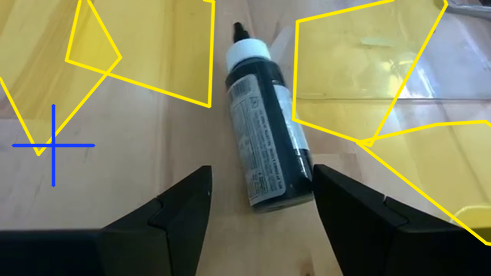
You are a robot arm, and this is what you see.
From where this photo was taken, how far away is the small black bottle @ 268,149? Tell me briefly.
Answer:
I'd estimate 111 mm.
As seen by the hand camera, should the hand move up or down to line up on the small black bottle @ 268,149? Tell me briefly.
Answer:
Go up to aim at the small black bottle @ 268,149.
